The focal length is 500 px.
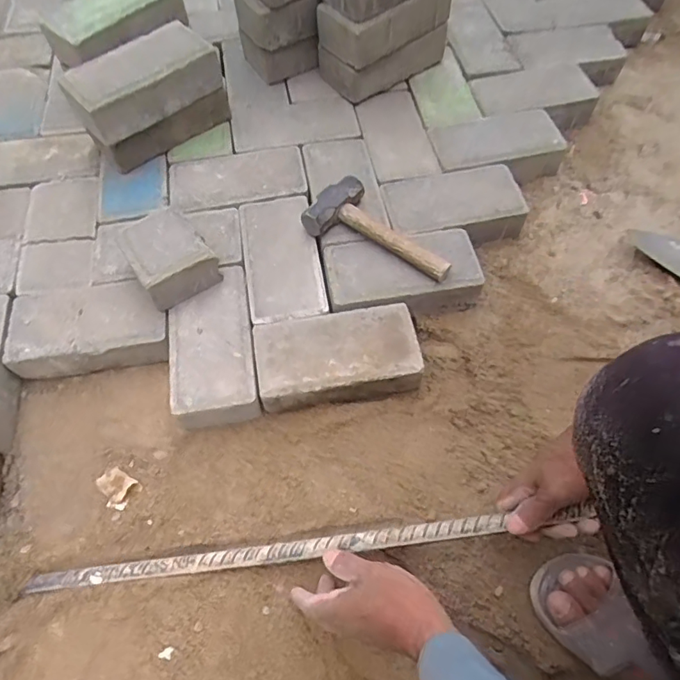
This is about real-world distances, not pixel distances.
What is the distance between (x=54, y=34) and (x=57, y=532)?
71.4cm

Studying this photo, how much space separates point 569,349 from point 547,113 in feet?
1.426

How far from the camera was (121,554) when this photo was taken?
1.851ft

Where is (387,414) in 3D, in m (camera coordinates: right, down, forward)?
(0.061, 0.096, 0.640)

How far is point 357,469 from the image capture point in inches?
23.76

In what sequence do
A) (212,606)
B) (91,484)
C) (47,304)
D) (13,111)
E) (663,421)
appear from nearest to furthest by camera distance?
(663,421) < (212,606) < (91,484) < (47,304) < (13,111)

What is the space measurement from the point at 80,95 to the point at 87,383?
1.289 feet

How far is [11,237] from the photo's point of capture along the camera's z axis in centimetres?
72.8

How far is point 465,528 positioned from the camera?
0.509 meters

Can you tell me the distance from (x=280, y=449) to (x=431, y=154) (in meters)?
0.517

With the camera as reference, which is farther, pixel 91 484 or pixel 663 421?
pixel 91 484

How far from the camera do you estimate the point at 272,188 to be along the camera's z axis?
0.743 metres

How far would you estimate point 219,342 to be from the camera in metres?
0.629

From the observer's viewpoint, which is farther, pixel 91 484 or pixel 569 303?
pixel 569 303

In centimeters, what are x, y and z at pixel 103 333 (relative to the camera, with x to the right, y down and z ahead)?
(-30.4, -0.8, 63.8)

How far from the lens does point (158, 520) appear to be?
0.577 meters

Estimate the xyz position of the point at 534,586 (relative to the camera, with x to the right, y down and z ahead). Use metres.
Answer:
(0.206, 0.262, 0.527)

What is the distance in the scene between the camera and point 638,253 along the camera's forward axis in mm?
760

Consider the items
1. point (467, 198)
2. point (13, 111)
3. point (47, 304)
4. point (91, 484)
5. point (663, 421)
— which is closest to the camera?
point (663, 421)

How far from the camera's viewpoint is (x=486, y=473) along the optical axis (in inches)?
23.84

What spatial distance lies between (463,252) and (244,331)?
0.317 m

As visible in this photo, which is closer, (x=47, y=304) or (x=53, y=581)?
(x=53, y=581)

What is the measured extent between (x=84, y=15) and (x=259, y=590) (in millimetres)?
873
